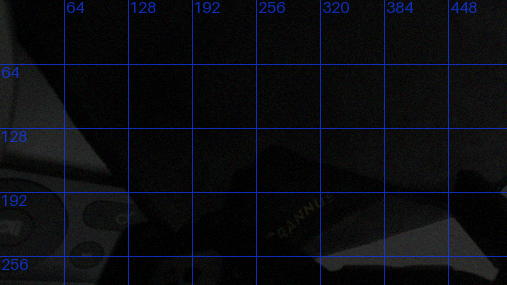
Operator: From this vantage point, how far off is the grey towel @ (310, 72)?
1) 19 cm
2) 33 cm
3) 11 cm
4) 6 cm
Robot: 1
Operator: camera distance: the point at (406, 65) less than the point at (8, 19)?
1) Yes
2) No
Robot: 2
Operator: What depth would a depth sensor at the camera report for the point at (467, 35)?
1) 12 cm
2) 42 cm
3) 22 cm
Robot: 3
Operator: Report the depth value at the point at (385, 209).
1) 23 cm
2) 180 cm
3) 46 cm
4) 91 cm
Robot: 1
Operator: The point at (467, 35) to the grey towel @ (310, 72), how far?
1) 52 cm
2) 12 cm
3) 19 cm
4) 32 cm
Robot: 2
